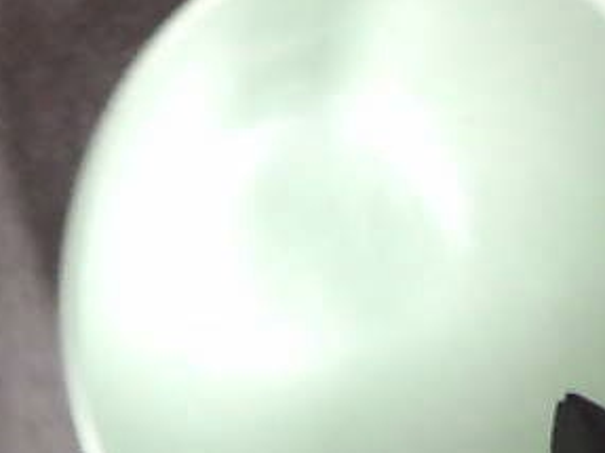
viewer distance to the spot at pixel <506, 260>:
231 millimeters
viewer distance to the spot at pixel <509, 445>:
219 millimeters
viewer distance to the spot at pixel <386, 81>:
220 millimeters
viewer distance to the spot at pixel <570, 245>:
225 millimeters
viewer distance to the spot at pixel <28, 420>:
201 millimeters
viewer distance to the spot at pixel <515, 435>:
220 millimeters
